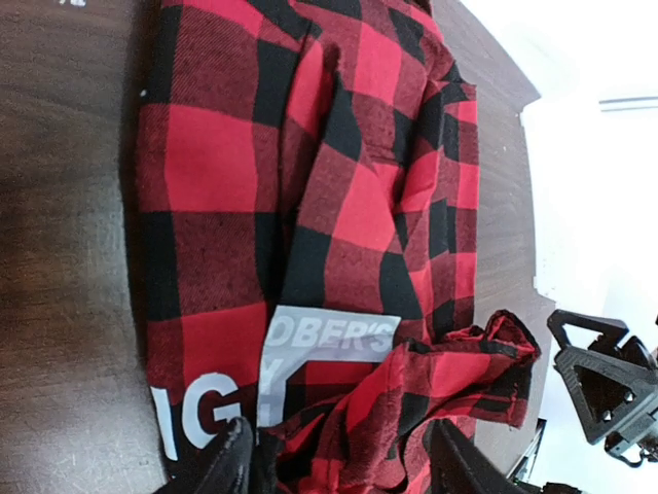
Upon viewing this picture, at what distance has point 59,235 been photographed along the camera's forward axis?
3.83 inches

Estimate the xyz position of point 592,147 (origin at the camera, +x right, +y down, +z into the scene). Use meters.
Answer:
(0.477, -0.205, 0.504)

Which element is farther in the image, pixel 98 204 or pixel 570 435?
pixel 570 435

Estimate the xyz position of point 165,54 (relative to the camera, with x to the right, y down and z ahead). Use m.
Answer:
(-0.058, -0.068, 0.093)

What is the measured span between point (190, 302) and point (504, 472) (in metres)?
0.63

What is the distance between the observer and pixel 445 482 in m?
0.08

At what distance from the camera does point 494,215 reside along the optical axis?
33.8cm

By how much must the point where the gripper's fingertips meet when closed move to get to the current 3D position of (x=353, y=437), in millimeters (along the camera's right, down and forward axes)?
(6, 25, 42)

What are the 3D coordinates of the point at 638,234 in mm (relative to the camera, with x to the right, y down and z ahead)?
(601, -46, 509)

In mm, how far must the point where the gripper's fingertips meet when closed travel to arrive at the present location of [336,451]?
51

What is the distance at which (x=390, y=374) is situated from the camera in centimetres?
14.6

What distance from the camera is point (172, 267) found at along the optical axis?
0.364ft

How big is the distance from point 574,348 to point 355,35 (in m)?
0.24

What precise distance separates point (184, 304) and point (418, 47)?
21.6 cm

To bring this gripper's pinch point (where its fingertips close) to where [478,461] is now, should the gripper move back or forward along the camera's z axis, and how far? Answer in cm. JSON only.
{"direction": "back", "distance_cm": 2.7}

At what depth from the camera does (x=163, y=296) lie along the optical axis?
0.11 metres

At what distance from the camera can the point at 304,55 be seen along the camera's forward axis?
13.4 cm

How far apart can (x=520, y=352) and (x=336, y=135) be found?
0.578ft

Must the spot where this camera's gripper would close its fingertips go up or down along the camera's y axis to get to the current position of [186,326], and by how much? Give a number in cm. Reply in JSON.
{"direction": "up", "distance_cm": 2.8}

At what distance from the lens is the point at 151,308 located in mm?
109

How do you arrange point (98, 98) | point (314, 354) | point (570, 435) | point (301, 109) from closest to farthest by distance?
point (98, 98) → point (301, 109) → point (314, 354) → point (570, 435)

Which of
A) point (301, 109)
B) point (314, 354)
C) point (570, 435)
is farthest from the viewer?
point (570, 435)

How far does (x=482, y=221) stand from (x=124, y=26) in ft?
1.06

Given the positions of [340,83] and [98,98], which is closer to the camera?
[98,98]

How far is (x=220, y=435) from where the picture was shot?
79 millimetres

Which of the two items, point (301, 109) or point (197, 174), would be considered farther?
point (301, 109)

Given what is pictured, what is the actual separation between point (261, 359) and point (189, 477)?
85 mm
